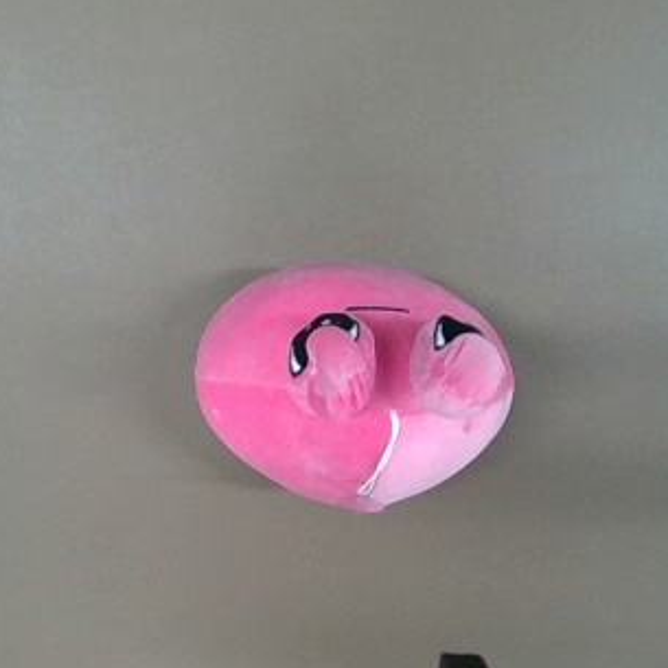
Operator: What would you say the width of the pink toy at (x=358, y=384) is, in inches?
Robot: 7.0
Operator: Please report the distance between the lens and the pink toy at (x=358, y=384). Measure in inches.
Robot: 16.1
